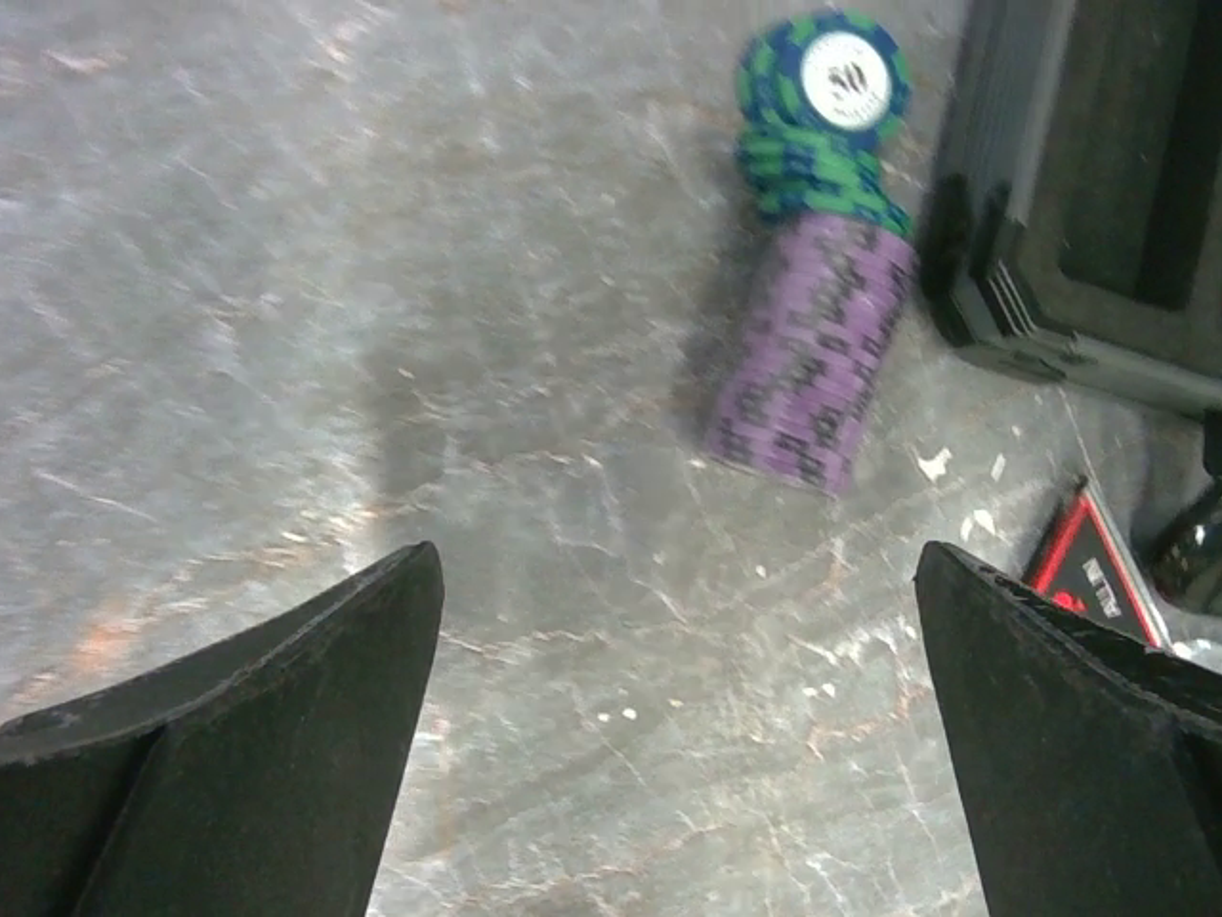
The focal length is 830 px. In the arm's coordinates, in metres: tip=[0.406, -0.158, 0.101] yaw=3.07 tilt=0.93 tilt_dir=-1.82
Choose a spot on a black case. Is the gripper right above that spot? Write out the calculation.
Black case: at (1012, 287)
Spot straight below the gripper: (611, 535)
Gap right in the picture ≈ 0.092 m
Gap up in the picture ≈ 0.062 m
Picture right, in the arm's axes = (cos(yaw), sin(yaw)) = (cos(3.07), sin(3.07)) = (-0.997, 0.072)
Picture up, in the arm's axes = (-sin(yaw), cos(yaw)) = (-0.072, -0.997)
Move = gap right · picture right + gap up · picture up = 0.092 · (-0.997, 0.072) + 0.062 · (-0.072, -0.997) = (-0.096, -0.055) m
Target = tip + move = (0.406, -0.158) + (-0.096, -0.055) = (0.310, -0.213) m
Distance to move = √((-0.096)² + (-0.055)²) = 0.111 m
Lined up (within 0.02 m)? 0.111 ≥ 0.02, so no
